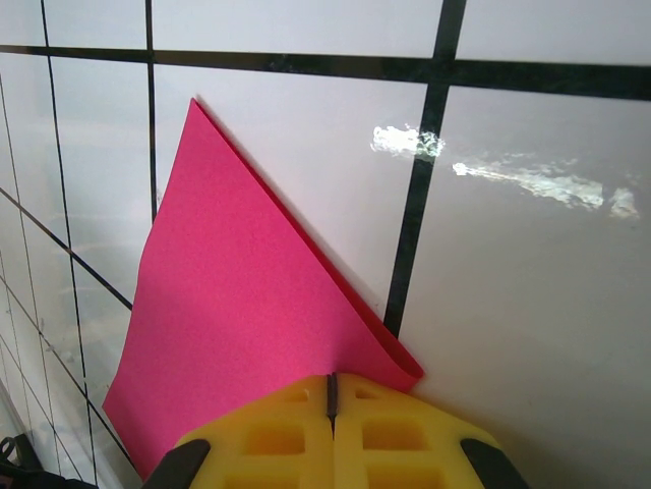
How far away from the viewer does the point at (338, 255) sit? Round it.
9 centimetres.
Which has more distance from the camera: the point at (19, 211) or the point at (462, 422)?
The point at (19, 211).
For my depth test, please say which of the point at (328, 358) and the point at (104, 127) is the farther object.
The point at (104, 127).
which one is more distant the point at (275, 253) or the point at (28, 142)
The point at (28, 142).
